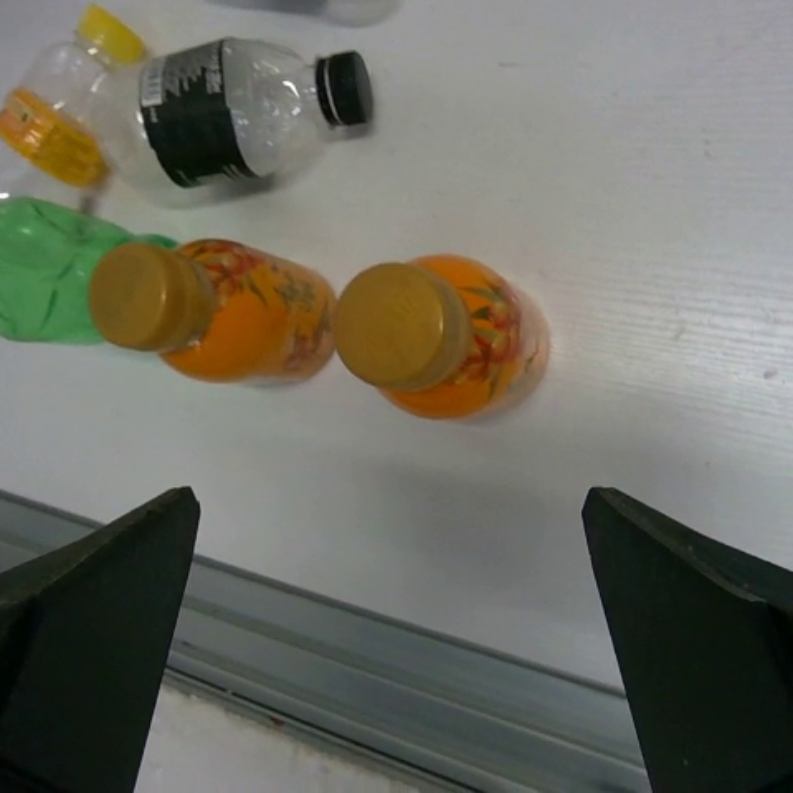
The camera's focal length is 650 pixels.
(1) Find the left/right offset of the yellow cap at (96,25) relative to the tips of the gripper. Give it in m.
Solution: left: 0.157 m
(2) The green bottle at (15,260), left of the hand or right of it?
Solution: left
(3) How far apart are the jaw tips and the orange bottle at (430,329)? Give it in m.
Solution: 0.064 m
